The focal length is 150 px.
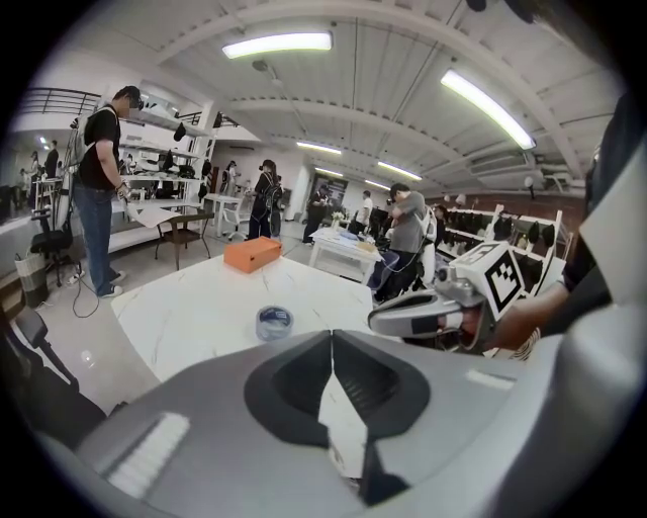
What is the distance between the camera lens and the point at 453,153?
2068 millimetres

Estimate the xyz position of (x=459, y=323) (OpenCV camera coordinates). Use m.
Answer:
(0.152, 0.075, 0.132)

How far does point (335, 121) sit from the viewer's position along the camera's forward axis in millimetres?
2640

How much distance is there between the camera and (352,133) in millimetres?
2964

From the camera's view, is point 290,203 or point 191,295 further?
point 290,203

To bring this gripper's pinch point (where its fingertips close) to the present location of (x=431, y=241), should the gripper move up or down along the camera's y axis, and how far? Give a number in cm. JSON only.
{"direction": "up", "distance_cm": 22.3}

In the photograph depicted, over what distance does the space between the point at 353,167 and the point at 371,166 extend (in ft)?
1.954

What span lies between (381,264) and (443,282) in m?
1.402

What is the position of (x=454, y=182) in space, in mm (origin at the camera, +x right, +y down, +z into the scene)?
(3616, -2105, 3287)

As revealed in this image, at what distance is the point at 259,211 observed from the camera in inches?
96.59

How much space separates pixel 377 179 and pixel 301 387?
5.575 metres

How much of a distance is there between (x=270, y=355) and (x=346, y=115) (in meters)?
3.414

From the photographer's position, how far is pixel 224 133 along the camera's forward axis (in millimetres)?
3806

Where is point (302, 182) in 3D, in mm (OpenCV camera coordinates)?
(-787, -2542, 4855)

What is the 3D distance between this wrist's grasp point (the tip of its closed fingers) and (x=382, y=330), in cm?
8.5

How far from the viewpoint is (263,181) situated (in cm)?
226.9

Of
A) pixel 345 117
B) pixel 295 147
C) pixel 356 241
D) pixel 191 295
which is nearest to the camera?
pixel 191 295

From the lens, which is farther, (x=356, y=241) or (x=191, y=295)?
(x=356, y=241)

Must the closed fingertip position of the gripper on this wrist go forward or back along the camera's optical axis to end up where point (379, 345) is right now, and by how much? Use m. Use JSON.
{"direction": "back", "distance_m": 0.032}

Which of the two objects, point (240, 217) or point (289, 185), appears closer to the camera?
point (240, 217)

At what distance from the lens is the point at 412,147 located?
8.742 feet

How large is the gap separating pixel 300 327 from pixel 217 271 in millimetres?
382

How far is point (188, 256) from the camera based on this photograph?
1686mm

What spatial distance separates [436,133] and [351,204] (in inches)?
127.91

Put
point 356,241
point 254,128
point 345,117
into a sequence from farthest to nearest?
point 254,128, point 345,117, point 356,241

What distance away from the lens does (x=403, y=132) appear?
214.5 centimetres

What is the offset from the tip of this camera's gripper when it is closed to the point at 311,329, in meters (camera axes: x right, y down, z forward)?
(-0.048, 0.150, 0.296)
